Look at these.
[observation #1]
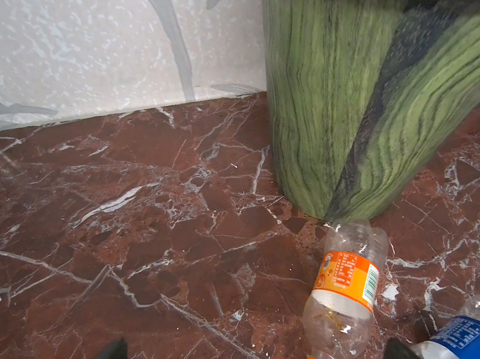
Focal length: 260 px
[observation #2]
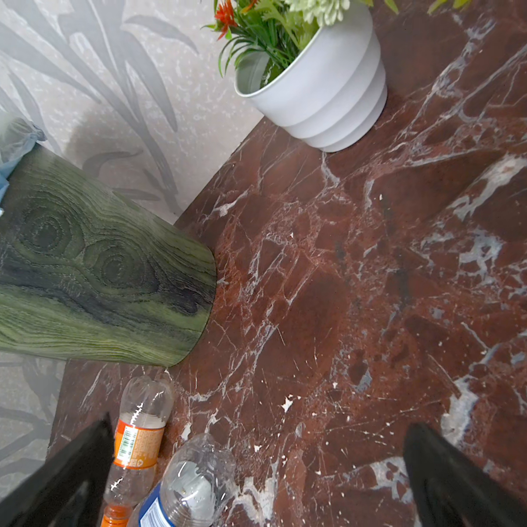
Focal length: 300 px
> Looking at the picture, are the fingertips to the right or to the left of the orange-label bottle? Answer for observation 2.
right
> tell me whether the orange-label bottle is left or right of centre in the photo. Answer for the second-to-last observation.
right
